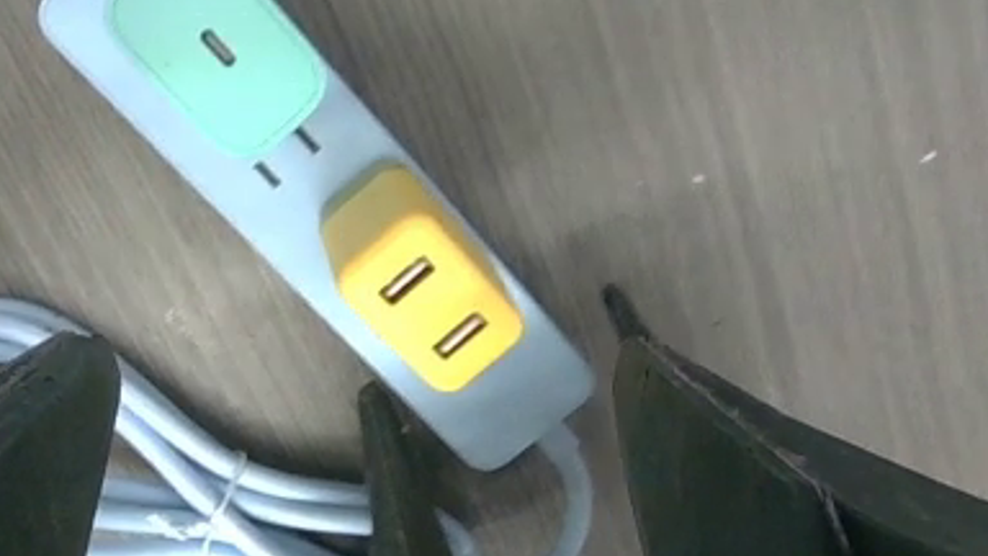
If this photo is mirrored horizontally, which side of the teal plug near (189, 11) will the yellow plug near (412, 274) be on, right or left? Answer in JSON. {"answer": "left"}
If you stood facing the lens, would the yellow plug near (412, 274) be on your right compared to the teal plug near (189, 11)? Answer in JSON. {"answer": "no"}
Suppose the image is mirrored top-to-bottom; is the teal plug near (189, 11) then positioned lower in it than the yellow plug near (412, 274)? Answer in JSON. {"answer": "yes"}
